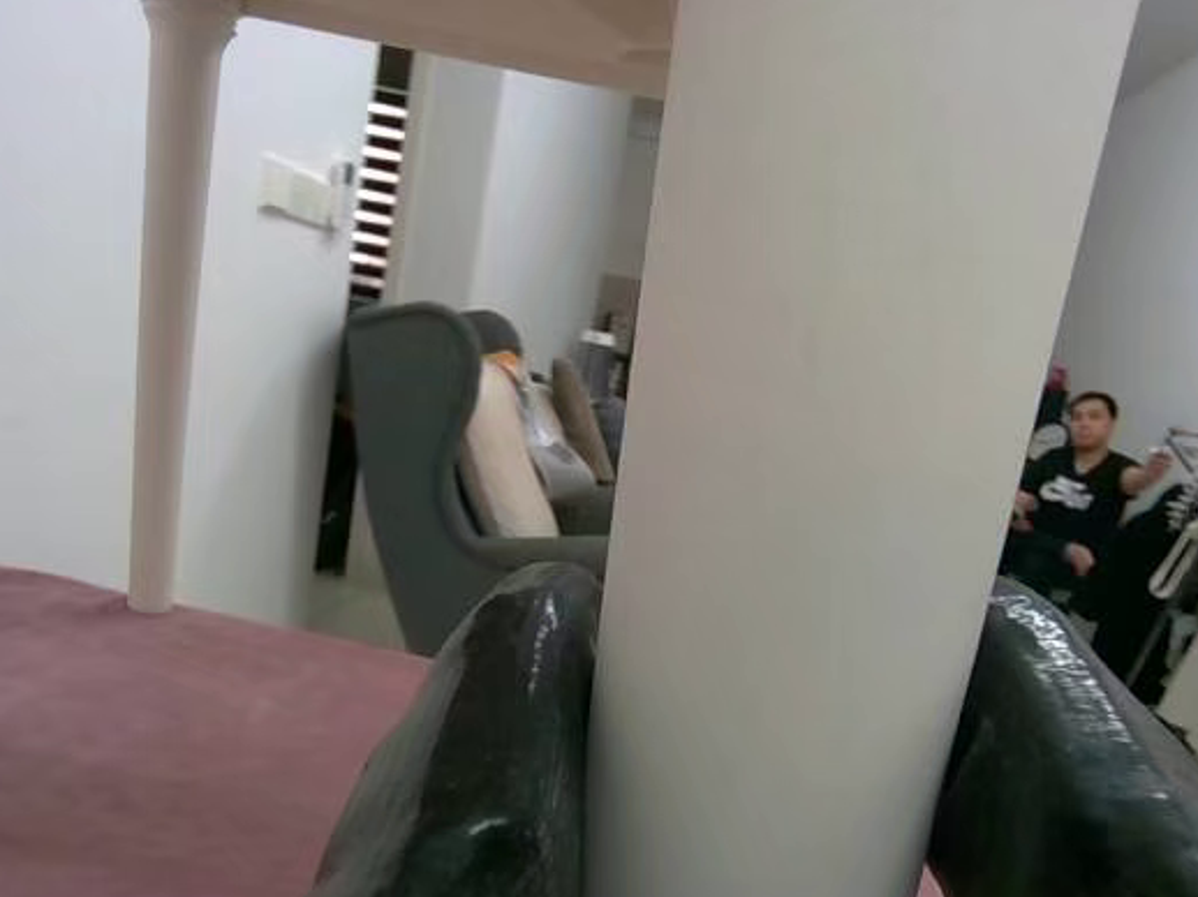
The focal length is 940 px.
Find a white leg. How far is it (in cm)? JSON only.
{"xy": [882, 151], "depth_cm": 6.2}
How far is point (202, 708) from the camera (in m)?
0.501
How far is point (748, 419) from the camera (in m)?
0.066
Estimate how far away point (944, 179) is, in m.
0.062
